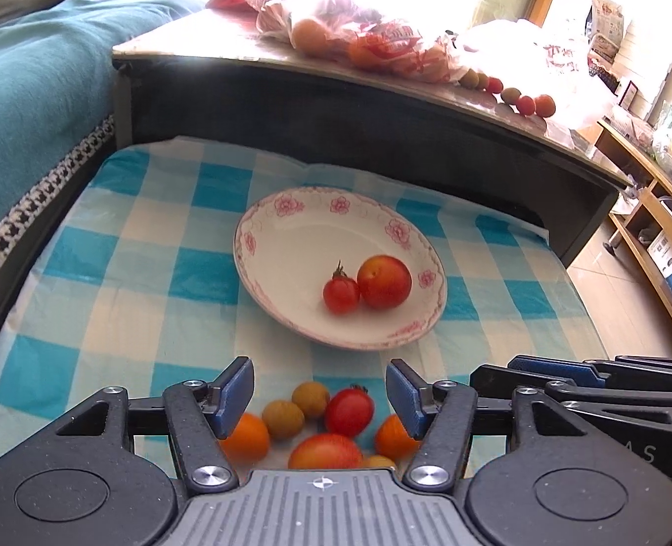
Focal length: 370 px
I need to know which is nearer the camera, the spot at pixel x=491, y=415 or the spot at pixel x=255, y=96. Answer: The spot at pixel x=491, y=415 is nearer the lens.
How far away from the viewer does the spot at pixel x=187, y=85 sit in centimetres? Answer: Roughly 30.1 cm.
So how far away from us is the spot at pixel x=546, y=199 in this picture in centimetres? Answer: 43.7 cm or so.
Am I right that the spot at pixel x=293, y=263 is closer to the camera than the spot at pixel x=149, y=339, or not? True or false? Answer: False.
